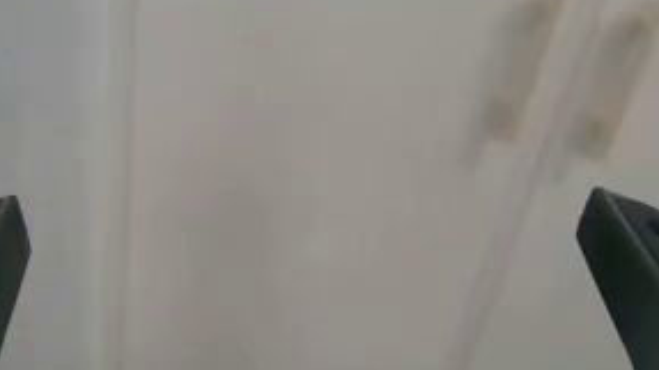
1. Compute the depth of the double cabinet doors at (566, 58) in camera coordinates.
roughly 691 millimeters
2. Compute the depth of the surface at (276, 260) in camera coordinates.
roughly 810 millimeters
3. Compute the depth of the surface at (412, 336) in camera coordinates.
roughly 844 millimeters
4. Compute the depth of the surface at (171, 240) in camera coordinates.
roughly 806 millimeters
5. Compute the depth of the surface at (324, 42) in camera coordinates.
roughly 696 millimeters
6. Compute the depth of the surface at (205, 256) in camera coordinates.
roughly 813 millimeters
